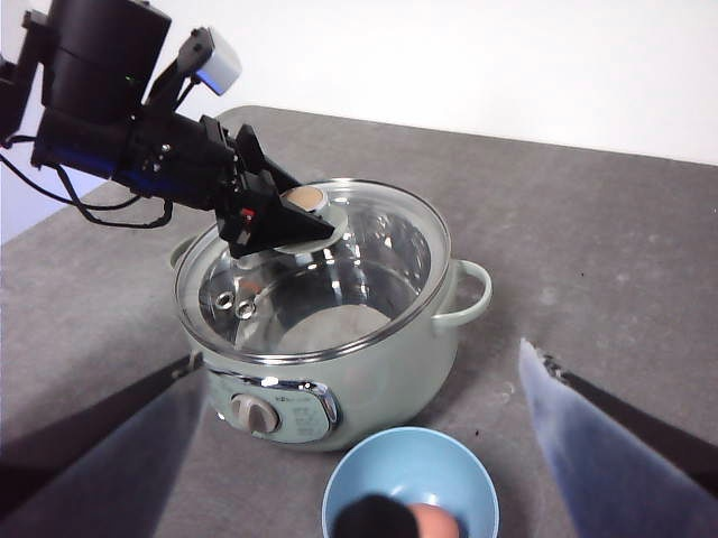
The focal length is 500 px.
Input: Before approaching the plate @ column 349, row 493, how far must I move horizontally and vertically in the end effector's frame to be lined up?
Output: 1.3 cm to the left and 22.4 cm down
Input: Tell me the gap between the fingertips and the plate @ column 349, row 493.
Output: 28.6 cm
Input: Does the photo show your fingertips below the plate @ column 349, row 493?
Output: no
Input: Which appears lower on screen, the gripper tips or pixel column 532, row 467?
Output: pixel column 532, row 467
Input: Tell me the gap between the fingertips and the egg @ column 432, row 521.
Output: 29.0 cm
